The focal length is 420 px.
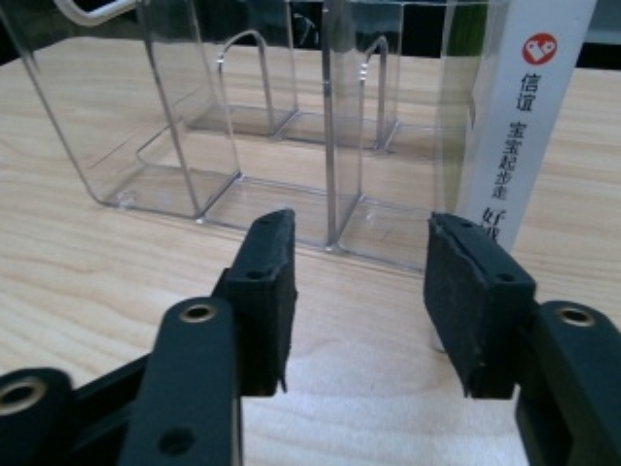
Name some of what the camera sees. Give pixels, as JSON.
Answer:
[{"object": "white book", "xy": [522, 117]}, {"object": "clear organiser", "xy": [237, 127]}]

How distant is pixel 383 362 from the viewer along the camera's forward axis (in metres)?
0.17

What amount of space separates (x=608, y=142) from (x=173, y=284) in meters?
0.29

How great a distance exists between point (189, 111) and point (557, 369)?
19.8 centimetres

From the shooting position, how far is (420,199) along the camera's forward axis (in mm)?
245

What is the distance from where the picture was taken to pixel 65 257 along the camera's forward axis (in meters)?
0.24

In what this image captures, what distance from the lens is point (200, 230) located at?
243mm

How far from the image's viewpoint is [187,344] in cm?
6.5

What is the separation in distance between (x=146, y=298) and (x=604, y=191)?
0.849 feet

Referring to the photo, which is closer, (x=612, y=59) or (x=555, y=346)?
(x=555, y=346)

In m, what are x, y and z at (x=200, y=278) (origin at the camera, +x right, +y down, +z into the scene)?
(-0.055, 0.023, 0.215)

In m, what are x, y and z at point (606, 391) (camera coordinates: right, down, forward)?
(0.039, 0.021, 0.053)

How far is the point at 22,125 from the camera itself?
367mm

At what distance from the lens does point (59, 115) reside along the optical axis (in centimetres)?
23.0

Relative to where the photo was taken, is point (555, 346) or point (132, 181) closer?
point (555, 346)

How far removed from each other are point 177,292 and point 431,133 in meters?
0.20

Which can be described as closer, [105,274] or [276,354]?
[276,354]

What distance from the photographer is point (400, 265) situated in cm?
20.9
